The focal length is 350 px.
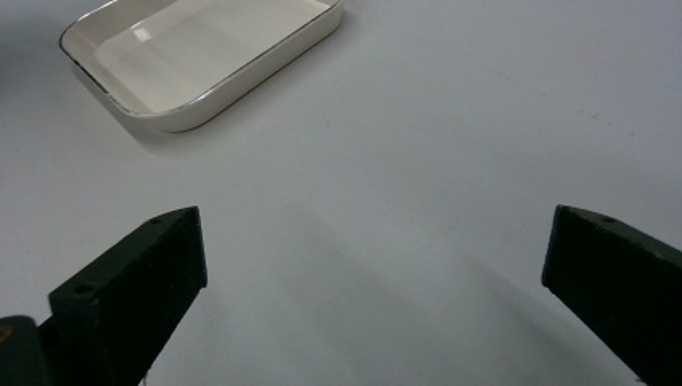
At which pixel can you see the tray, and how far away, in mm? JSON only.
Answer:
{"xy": [266, 60], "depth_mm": 182}

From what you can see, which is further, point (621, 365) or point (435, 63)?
point (435, 63)

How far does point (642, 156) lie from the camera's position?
0.136 meters

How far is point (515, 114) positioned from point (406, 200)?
0.221ft

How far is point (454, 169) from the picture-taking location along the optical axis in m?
0.145

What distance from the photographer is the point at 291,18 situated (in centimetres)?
22.6

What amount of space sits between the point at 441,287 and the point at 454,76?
0.112 m

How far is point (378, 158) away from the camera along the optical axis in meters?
0.154

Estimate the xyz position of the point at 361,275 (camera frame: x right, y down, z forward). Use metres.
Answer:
(0.007, 0.030, 0.124)

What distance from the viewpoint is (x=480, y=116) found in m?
0.160

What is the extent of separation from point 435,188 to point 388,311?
53 millimetres

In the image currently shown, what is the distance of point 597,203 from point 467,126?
0.192 ft

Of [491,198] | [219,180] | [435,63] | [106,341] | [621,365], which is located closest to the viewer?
[106,341]

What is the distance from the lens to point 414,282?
0.394 ft

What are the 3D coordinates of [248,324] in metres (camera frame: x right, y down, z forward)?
(-0.032, 0.045, 0.120)

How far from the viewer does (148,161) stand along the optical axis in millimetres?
173

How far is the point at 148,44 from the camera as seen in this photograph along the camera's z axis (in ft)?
0.777

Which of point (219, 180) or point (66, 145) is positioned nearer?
point (219, 180)
